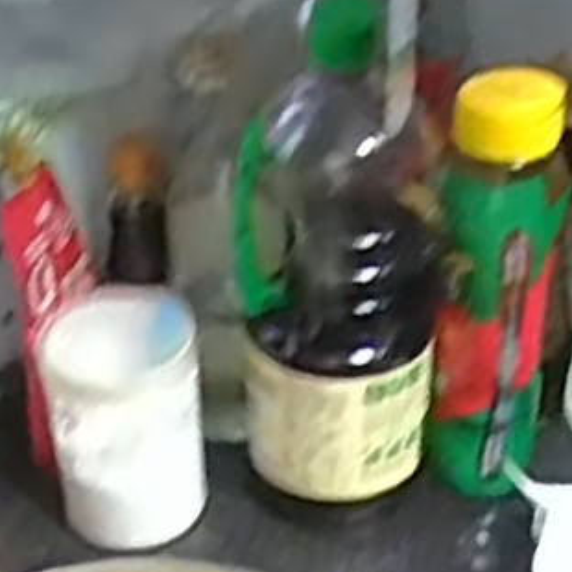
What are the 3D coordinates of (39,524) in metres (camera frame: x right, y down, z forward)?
(-0.144, 0.139, 0.718)

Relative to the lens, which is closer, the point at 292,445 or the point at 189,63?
the point at 292,445

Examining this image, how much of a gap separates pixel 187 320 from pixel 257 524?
147mm

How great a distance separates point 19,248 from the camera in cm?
69.3

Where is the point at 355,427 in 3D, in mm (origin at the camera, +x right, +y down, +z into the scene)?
(38, 77, 670)

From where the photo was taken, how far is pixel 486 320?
2.162 ft

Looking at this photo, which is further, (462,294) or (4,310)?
(4,310)

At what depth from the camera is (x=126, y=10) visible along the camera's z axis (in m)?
0.719

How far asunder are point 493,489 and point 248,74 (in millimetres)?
307

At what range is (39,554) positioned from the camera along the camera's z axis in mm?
708

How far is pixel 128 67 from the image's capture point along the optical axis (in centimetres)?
74.7

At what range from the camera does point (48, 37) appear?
73.6 centimetres

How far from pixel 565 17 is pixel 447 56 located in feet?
0.325

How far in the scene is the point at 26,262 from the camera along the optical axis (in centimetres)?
70.3

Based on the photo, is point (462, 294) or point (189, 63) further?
point (189, 63)

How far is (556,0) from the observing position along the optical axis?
773 millimetres

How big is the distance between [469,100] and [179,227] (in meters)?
0.205

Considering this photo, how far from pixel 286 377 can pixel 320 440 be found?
0.139 feet

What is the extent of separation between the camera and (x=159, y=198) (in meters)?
0.764

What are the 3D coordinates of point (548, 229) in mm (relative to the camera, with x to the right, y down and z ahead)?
(138, -29, 655)

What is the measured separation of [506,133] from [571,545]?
21.4cm
